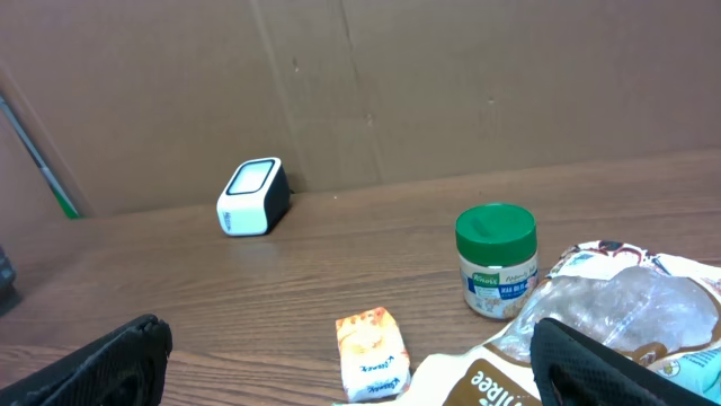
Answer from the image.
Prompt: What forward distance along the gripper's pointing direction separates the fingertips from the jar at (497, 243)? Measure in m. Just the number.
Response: 0.178

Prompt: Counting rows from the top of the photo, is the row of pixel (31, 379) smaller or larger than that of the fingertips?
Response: larger

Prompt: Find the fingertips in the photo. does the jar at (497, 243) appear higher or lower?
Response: higher

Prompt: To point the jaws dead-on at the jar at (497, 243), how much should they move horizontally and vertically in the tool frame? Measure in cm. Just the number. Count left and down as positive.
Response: -11.0, 7.8

